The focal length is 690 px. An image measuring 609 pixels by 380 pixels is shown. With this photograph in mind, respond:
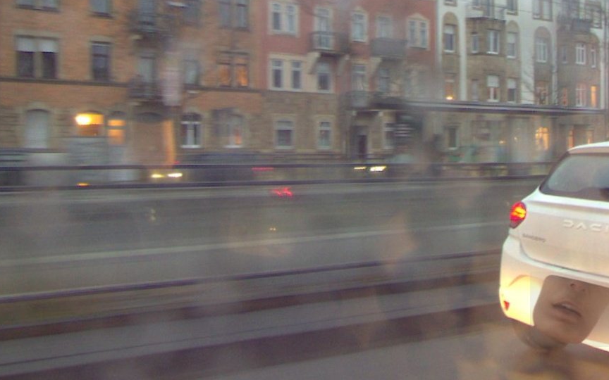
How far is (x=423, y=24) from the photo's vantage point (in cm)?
5029

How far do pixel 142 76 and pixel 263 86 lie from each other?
333 inches

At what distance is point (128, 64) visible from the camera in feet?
124

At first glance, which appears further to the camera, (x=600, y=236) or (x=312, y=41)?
(x=312, y=41)

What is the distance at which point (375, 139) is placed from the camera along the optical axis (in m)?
48.1

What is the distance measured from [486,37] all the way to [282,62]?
725 inches

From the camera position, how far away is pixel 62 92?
35779mm

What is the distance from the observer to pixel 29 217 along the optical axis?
453 centimetres

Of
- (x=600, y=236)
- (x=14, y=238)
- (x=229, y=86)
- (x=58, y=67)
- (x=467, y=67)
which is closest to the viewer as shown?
(x=600, y=236)

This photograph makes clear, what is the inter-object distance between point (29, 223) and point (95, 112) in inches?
1545

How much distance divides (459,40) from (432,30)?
114 inches

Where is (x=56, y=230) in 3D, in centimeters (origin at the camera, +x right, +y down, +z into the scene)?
(-167, 26, 464)

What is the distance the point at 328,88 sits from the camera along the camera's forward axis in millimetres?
45501

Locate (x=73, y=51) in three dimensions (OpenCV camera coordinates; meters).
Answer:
(-12.26, -7.08, 35.95)

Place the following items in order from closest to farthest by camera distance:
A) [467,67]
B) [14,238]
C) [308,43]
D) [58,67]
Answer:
[14,238]
[58,67]
[308,43]
[467,67]

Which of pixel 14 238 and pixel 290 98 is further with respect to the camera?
pixel 290 98

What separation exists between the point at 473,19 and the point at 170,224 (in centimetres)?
5060

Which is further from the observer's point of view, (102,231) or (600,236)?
(102,231)

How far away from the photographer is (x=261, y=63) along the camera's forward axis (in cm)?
4254

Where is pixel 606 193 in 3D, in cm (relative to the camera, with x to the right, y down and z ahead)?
(150, 1, 352)

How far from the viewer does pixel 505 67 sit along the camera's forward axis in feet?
182

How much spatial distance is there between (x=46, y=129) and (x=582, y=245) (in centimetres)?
3547

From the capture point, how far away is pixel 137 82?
37.9 m
